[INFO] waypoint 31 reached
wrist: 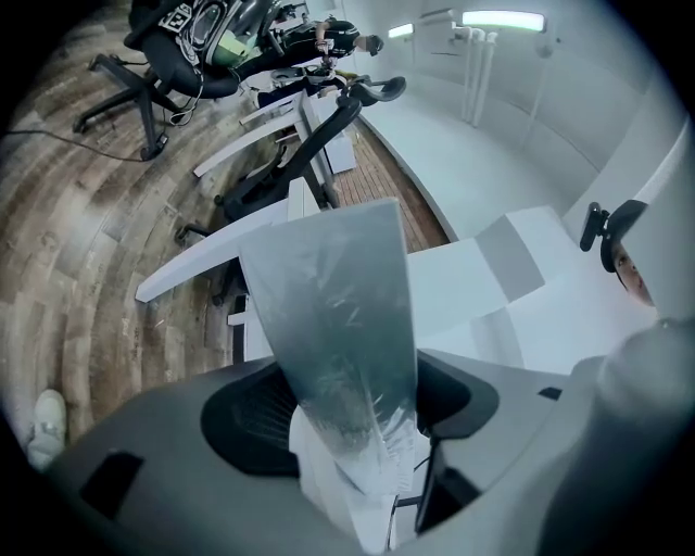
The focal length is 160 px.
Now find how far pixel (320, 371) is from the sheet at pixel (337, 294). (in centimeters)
Approximately 3.5 cm

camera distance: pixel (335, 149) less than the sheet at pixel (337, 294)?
No

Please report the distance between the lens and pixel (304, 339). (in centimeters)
Approximately 6.0 cm

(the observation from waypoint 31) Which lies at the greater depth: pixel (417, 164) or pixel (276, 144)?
Pixel (276, 144)

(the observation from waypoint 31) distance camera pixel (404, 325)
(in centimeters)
Approximately 6.1 cm

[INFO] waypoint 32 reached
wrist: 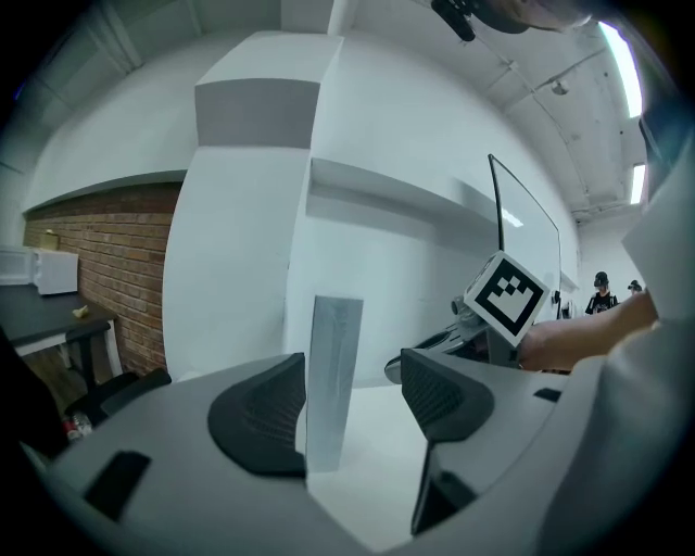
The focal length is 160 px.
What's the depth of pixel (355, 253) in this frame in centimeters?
Approximately 65.6 cm

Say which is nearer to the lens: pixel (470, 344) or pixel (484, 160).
Pixel (470, 344)

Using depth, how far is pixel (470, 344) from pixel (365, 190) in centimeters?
Approximately 66.0 cm

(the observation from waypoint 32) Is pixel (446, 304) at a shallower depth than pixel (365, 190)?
No

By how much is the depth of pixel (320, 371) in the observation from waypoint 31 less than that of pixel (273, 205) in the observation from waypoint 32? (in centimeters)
35.3 cm

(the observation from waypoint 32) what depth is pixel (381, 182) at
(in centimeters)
Approximately 56.8 cm

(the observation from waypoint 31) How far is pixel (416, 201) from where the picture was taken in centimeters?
Approximately 119.4 cm

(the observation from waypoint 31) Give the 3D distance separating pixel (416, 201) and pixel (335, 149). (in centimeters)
Approximately 86.5 cm

